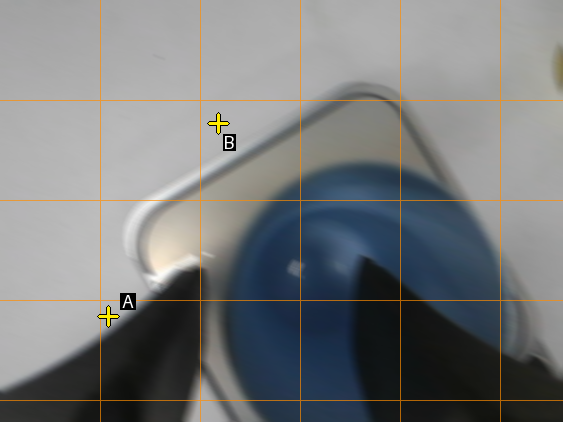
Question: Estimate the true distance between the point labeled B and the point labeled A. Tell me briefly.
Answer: Around 4.4 inches, point to point.

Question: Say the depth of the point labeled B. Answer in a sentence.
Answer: It's roughly 9.4 inches from the lens.

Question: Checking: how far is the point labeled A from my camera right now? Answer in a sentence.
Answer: I'd say 9.0 inches.

